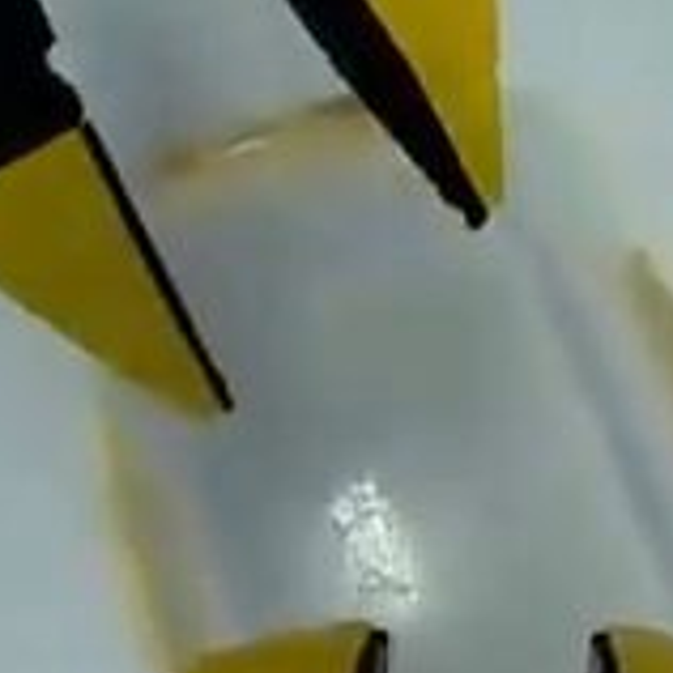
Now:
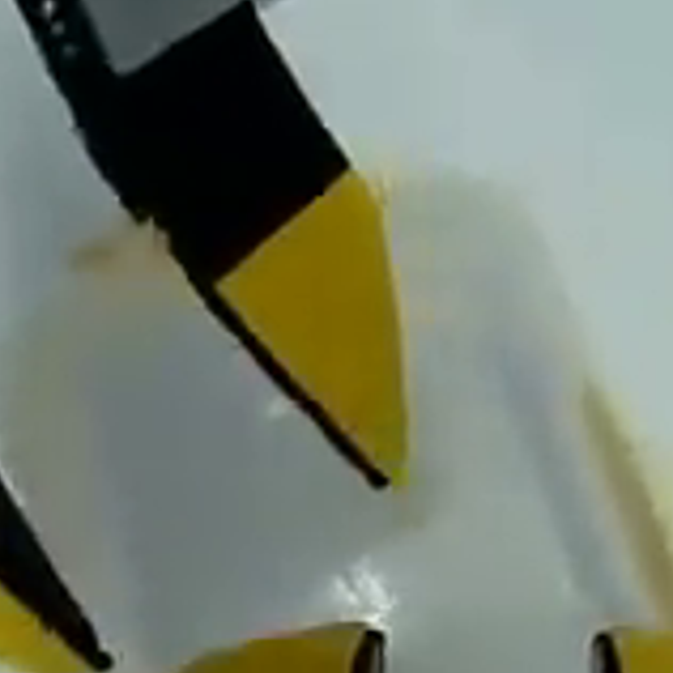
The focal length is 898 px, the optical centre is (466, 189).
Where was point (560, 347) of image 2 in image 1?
[598, 258]
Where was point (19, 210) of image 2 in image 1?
hidden
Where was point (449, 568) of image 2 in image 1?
[506, 466]
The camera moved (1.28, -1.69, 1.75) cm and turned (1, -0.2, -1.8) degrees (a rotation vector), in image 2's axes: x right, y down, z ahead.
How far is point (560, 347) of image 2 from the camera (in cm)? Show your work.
Same point in image 1: (598, 258)
Lens distortion: small
Corrected for the turn = (598, 258) rotated by (-1, 0.2, 1.8) degrees = (599, 278)
Shift in y = 278 − 347 = -69 px
Pixels from centre = 278 − 189 = 89 px
Depth = (focal length × move down − pixels from centre × move ahead) / shift = (898 × (-1.69) − 89 × 1.75) / (-69) = (-1517.62 − 155.75) / (-69) = -1673.37 / (-69) = 24.3 cm
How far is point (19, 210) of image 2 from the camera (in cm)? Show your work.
Same point in image 1: hidden, so can't triangulate
Estimated depth ≈ 25.1 cm
